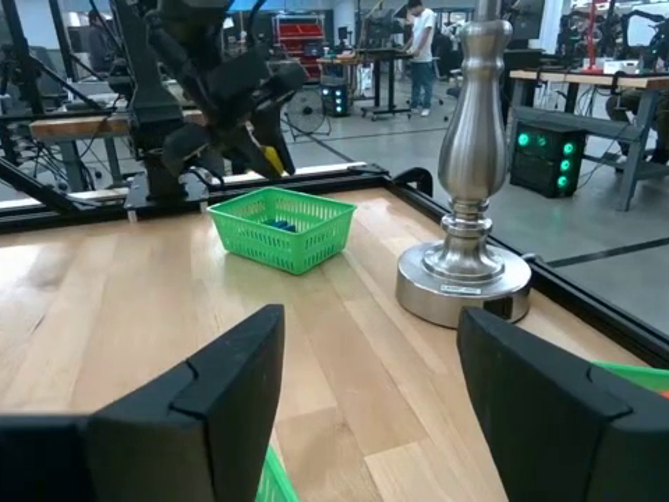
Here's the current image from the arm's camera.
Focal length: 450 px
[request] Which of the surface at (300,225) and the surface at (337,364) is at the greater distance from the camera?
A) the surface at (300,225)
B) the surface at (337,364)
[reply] A
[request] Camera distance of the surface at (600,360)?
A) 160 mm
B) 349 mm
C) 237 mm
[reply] B
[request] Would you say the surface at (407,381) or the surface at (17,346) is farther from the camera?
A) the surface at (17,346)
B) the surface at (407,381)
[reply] A
